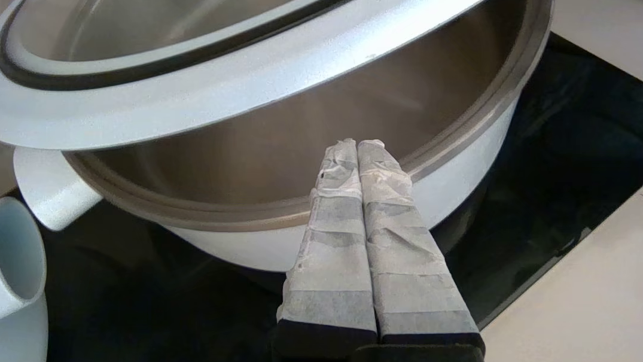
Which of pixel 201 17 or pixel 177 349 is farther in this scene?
pixel 201 17

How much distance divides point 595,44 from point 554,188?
0.14 metres

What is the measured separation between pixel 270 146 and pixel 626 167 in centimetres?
26.2

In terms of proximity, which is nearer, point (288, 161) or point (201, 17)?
point (288, 161)

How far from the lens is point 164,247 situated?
11.98 inches

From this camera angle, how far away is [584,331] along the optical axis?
22.5 centimetres

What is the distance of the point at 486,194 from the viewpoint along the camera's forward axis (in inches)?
10.88

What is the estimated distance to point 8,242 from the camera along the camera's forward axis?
0.813ft

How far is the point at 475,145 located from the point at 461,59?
0.14 metres

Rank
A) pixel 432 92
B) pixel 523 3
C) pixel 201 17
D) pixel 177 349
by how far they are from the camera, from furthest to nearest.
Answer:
pixel 201 17 → pixel 432 92 → pixel 177 349 → pixel 523 3

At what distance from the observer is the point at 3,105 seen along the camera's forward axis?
0.524 feet

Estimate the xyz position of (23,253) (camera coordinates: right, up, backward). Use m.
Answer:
(-0.194, -0.047, -0.252)

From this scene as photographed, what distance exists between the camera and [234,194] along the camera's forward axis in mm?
306

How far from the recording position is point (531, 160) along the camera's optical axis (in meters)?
0.28

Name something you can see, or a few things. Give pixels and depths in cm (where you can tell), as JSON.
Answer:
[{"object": "lid", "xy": [227, 93]}, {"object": "stubby white tube handle", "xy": [45, 187], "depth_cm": 24.3}, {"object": "pot", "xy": [276, 214], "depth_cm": 17.5}]

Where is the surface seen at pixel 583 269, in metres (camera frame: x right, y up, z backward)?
(0.164, -0.055, -0.241)

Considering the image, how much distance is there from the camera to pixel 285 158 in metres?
0.32

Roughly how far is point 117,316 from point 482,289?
25.7 cm
